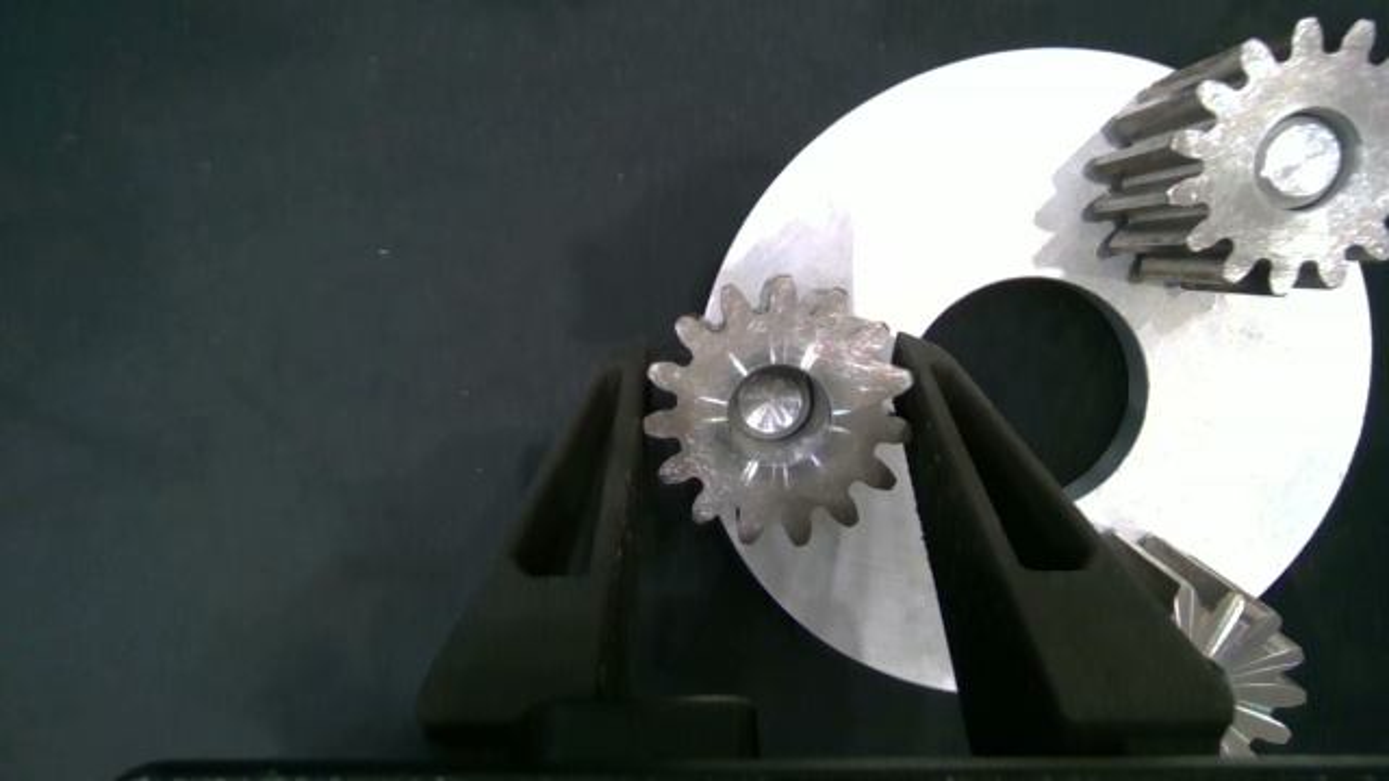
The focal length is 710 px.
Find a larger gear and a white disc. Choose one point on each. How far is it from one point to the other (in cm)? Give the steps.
Larger gear: at (1246, 172), depth: about 11.3 cm
White disc: at (923, 207), depth: about 14.2 cm
Difference across the image: about 4.4 cm
Depth difference = 14.2 - 11.3 = 2.9 cm
Straight-line distance = sqrt(difference across the image^2 + depth difference^2) = sqrt(4.4^2 + 2.9^2) = 5.3 cm
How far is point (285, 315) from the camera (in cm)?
16.2
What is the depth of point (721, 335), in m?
0.106
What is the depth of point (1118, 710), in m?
0.063
